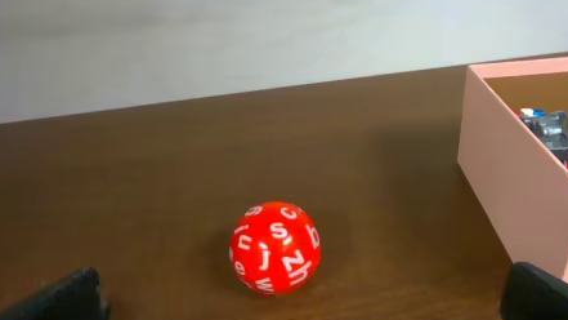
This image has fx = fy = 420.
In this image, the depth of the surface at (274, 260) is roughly 27 cm.
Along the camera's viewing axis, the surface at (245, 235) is 28 cm out.
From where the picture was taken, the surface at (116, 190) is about 45 cm away.
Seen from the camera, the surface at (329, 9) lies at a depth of 57 cm.
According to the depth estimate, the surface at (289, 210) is 29 cm from the camera.
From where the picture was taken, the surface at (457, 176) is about 40 cm away.
